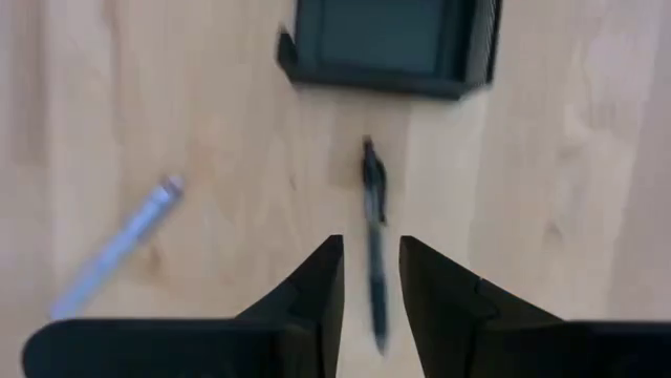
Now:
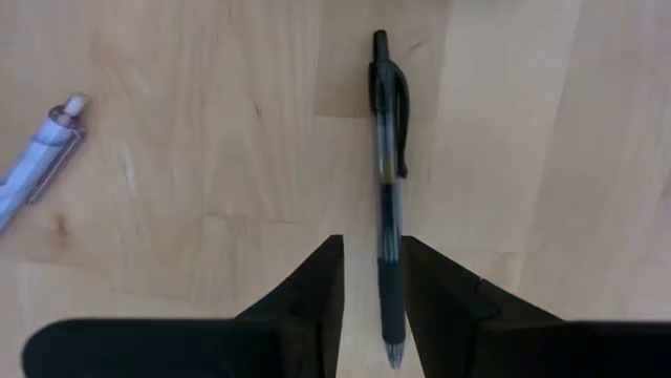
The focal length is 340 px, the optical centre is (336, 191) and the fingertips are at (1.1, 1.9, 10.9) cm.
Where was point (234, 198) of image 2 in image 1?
[274, 239]
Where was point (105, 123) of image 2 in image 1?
[195, 192]
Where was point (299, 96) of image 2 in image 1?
[317, 173]
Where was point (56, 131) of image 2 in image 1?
[164, 196]
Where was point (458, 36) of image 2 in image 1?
[416, 135]
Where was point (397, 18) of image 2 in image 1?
[378, 127]
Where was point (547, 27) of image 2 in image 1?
[467, 132]
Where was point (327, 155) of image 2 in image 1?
[335, 211]
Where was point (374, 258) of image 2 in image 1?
[367, 280]
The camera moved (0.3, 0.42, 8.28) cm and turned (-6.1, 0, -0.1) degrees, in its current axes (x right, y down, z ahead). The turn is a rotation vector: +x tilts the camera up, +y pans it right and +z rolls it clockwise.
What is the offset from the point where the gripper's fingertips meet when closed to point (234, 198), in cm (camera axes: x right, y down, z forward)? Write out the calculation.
Same point in image 1: (274, 239)
Lens distortion: small
Corrected for the turn = (274, 239) rotated by (6.1, 0, 0.1) degrees = (275, 202)
Parallax in x = 275 - 234 = 41 px
Pixels from centre = 275 - 336 = -61 px
Depth = (focal length × move right - pixels from centre × move ahead) / parallax = (340 × 0.3 - (-61) × 8.28) / 41 = (102 - (-505.08)) / 41 = 607.08 / 41 = 14.8 cm
Right of the camera = (x - centre x) × depth / focal length = (234 - 336) × 14.8 / 340 = -4.4 cm
Down from the camera = (y - centre y) × depth / focal length = (198 - 191) × 14.8 / 340 = 0.3 cm
Offset = (right, down, depth) - fingertips = (-4.4, 0.3, 14.8) - (1.1, 1.9, 10.9) = (-5.5, -1.6, 3.9) cm
Would the fingertips close on that exact spot? no
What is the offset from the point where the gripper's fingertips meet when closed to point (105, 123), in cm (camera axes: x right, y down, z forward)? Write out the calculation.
Same point in image 1: (195, 192)
Lens distortion: small
Corrected for the turn = (195, 192) rotated by (6.1, 0, 0.1) degrees = (194, 155)
Parallax in x = 194 - 105 = 89 px
Pixels from centre = 194 - 336 = -142 px
Depth = (focal length × move right - pixels from centre × move ahead) / parallax = (340 × 0.3 - (-142) × 8.28) / 89 = (102 - (-1175.76)) / 89 = 1277.76 / 89 = 14.4 cm
Right of the camera = (x - centre x) × depth / focal length = (105 - 336) × 14.4 / 340 = -9.8 cm
Down from the camera = (y - centre y) × depth / focal length = (123 - 191) × 14.4 / 340 = -2.9 cm
Offset = (right, down, depth) - fingertips = (-9.8, -2.9, 14.4) - (1.1, 1.9, 10.9) = (-10.9, -4.8, 3.5) cm
Would the fingertips close on that exact spot? no
